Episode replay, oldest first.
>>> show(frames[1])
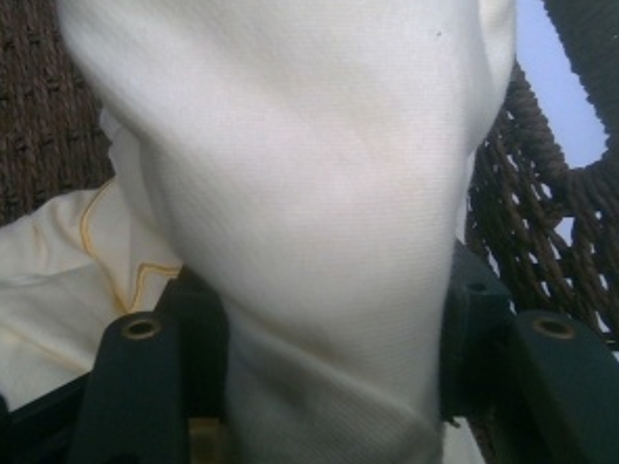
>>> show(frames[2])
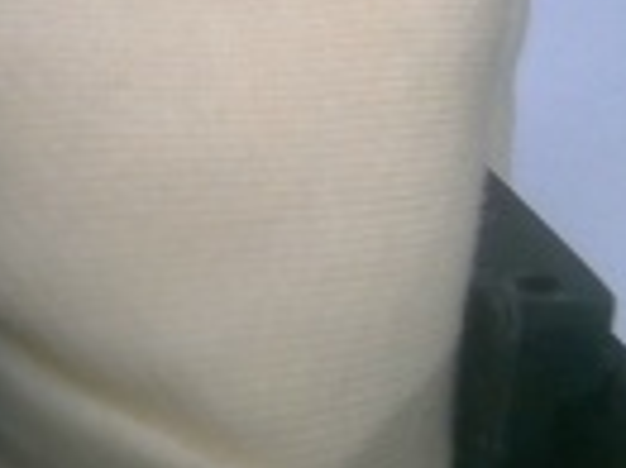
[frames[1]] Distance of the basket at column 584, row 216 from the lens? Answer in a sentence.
The depth is 16.4 centimeters.
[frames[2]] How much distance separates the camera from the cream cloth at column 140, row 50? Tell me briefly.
Depth: 6.8 centimeters.
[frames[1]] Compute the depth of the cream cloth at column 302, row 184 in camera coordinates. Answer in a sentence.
It's 6.9 centimeters away.
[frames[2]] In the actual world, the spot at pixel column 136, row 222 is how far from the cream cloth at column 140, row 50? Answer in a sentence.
That's roughly 1.2 centimeters.
